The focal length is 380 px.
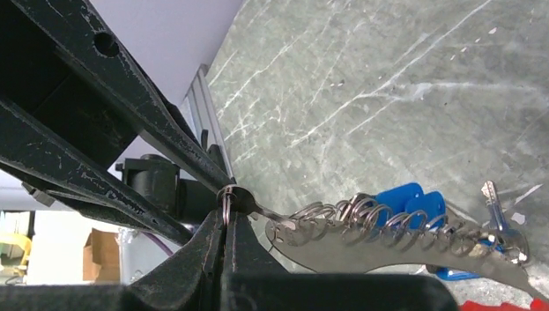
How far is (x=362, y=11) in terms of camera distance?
388 millimetres

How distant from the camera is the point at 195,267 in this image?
0.085 meters

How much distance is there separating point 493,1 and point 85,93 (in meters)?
0.275

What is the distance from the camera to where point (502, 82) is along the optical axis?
0.866 ft

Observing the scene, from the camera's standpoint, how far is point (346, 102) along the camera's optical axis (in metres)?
0.382

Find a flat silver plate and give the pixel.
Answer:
[393, 255]

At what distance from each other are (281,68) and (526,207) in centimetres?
32.5

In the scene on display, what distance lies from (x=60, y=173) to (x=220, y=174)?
5.8 centimetres

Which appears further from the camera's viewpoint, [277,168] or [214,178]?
[277,168]

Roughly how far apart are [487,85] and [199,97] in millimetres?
517

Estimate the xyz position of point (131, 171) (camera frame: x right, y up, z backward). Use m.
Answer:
(-0.179, -0.020, -0.466)

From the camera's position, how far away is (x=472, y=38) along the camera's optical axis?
287 mm

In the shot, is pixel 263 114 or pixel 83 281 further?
pixel 83 281

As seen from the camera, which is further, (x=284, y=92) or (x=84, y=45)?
(x=284, y=92)

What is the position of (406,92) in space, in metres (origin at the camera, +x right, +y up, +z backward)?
(0.108, 0.051, -0.325)

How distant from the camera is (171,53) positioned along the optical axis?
687mm

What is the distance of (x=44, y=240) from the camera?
286.1cm

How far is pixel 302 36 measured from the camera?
0.466 m
